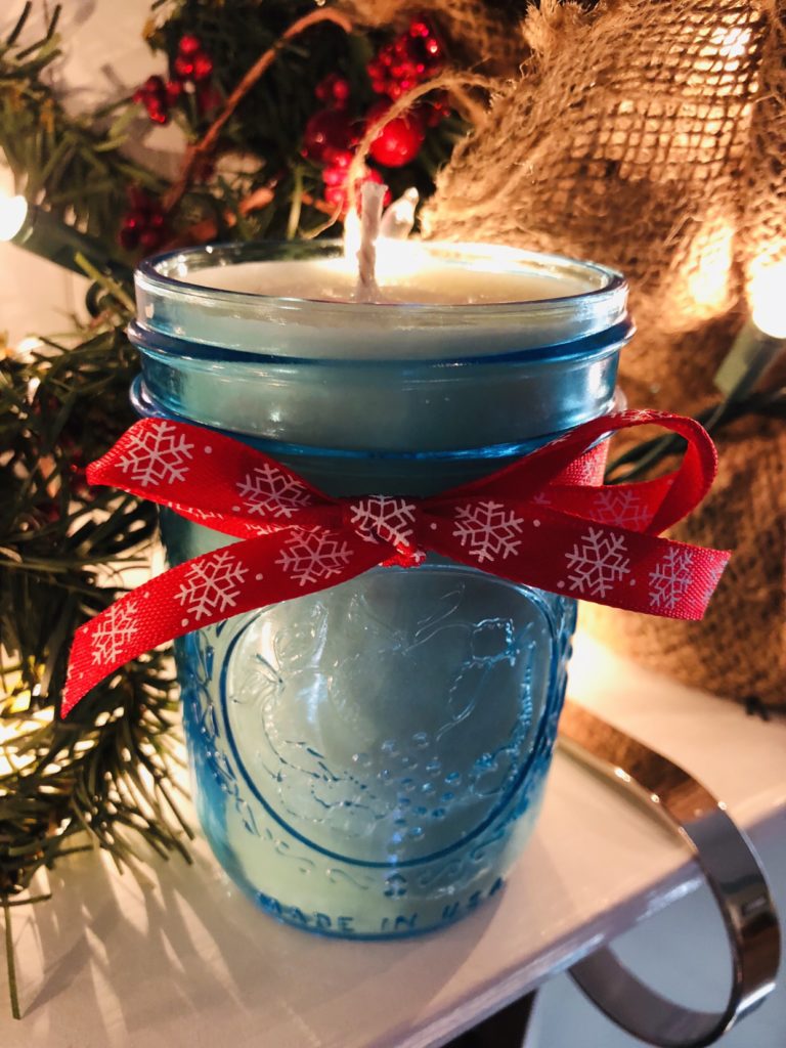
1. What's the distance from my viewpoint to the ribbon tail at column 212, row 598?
7.3 inches
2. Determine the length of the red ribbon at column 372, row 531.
3.4 inches
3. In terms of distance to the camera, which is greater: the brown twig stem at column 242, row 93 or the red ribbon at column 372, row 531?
the brown twig stem
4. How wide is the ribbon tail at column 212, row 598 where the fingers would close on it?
0.4 inches
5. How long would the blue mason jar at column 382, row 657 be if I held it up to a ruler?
3.9 inches
